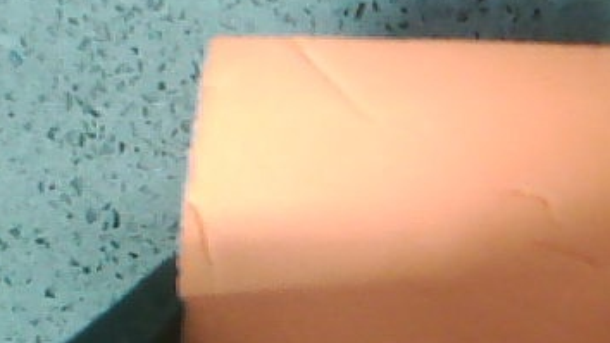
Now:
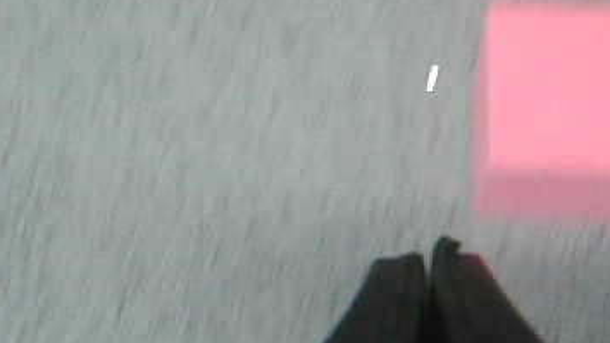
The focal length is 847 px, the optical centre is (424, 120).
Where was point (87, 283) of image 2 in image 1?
out of view
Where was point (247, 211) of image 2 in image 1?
out of view
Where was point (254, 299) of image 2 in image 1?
out of view
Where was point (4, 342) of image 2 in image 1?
out of view
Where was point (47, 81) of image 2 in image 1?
out of view
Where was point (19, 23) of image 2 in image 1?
out of view
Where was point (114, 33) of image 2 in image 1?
out of view
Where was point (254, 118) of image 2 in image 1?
out of view
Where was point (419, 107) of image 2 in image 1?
out of view
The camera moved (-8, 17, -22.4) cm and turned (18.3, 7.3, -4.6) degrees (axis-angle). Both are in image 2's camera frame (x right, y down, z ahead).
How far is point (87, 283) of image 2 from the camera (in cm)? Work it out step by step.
In image 1: out of view, so can't triangulate
Estimated depth: about 30.1 cm
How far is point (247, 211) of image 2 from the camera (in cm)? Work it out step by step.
In image 1: out of view, so can't triangulate
Estimated depth: about 31.1 cm
